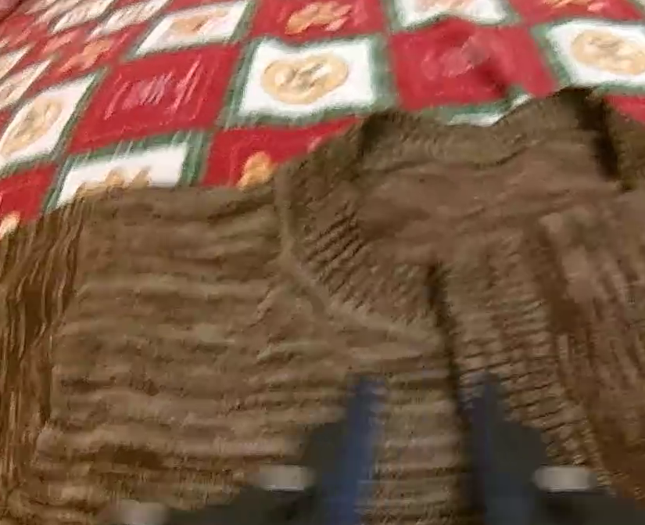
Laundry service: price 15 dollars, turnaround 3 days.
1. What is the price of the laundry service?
The laundry service costs 15 dollars.
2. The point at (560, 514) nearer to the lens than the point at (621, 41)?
Yes.
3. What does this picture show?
A brown knit sweater lies on a red, white and green checked cloth, with dark gripper fingers blurred at the bottom.
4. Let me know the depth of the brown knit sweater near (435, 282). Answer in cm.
~15.5 centimeters.
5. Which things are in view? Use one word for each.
Sweater, cloth, gripper
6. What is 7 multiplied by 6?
7 multiplied by 6 is 42.
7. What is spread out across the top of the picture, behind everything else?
A red, white and green checked cloth
